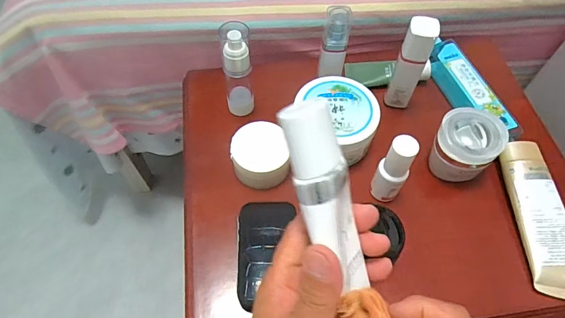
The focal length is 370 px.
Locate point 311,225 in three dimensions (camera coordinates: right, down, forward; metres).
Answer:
(0.017, 0.039, 0.223)

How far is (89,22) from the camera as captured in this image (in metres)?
0.522

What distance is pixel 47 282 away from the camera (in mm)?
843

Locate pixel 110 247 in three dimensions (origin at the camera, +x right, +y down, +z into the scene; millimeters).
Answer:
(-410, 211, 891)

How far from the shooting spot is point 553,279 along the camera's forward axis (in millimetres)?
365

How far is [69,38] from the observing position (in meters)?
0.520

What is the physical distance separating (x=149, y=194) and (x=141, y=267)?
7.12 inches

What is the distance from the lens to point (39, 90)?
1.925 ft

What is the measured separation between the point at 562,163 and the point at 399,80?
8.29 inches

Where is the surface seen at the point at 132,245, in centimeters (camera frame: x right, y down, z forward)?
(-36.0, 20.7, 89.6)

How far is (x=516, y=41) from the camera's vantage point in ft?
2.191

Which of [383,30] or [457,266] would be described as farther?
[383,30]

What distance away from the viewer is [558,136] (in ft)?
2.295

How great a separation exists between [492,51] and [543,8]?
14.8cm

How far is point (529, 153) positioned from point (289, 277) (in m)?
0.353

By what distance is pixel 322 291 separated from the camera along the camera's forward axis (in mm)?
210

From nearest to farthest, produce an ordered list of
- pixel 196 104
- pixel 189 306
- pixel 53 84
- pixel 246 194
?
pixel 189 306 → pixel 246 194 → pixel 196 104 → pixel 53 84

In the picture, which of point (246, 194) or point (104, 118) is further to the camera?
point (104, 118)

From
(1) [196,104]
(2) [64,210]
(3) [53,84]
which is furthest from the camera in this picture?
(2) [64,210]

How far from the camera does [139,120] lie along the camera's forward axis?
66.6 centimetres

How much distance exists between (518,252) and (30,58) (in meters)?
0.661

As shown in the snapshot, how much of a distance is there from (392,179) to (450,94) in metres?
0.184

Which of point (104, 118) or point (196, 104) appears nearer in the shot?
point (196, 104)
